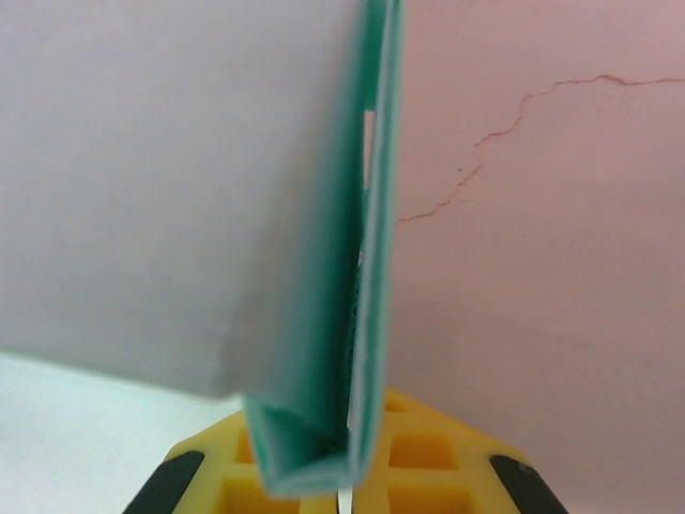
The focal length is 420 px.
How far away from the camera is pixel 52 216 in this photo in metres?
0.14

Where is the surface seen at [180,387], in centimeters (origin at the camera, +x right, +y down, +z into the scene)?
(-4.9, 4.0, 12.8)

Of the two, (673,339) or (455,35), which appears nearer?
(673,339)

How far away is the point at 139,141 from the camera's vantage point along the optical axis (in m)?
0.15

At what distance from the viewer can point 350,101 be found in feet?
0.47

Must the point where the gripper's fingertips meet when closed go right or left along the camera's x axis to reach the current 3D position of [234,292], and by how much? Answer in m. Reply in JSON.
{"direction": "left", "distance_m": 0.034}

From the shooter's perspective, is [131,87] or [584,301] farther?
[131,87]

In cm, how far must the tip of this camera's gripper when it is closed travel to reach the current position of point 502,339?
5.5

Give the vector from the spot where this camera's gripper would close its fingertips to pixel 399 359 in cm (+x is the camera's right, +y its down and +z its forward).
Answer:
(1.6, -0.3, 3.2)

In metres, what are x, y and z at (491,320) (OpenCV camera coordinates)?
(0.045, 0.019, 0.124)

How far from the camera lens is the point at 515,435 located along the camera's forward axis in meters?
0.12

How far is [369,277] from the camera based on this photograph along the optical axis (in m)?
0.13

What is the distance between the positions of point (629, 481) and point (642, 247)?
2.54 inches

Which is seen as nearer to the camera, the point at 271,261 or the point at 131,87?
the point at 271,261

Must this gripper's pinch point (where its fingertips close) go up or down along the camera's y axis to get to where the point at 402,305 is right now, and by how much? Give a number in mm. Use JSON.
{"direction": "up", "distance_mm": 19}

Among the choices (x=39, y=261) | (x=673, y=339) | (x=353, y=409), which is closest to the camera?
(x=353, y=409)

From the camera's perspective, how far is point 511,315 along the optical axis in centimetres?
12.3

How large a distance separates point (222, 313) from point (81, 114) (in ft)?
0.31

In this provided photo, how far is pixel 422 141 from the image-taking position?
0.449 ft

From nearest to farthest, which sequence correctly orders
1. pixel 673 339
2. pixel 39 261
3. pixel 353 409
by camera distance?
pixel 353 409
pixel 673 339
pixel 39 261

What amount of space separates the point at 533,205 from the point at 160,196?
0.398 ft

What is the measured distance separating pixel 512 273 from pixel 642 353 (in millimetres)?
41

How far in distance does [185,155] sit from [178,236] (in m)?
0.03

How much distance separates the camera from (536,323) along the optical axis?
0.400 feet

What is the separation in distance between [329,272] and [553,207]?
7.1cm

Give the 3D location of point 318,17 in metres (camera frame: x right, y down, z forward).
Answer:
(-0.008, -0.086, 0.149)

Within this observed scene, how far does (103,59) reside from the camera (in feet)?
0.51
